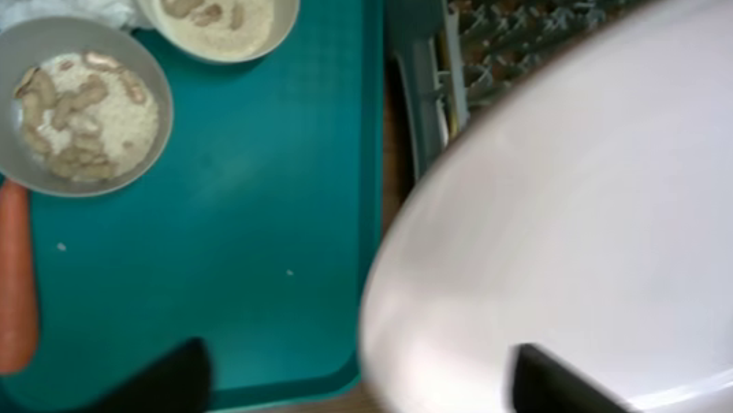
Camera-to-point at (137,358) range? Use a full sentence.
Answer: The point at (137,358) appears at a camera distance of 13.6 inches.
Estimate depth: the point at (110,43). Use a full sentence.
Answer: From the lens, the point at (110,43) is about 12.0 inches away.
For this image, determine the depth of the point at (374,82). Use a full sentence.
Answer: In this image, the depth of the point at (374,82) is roughly 16.2 inches.
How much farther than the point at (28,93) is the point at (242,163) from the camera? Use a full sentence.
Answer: With the point at (28,93) set to zero depth, the point at (242,163) sits at 3.0 inches.
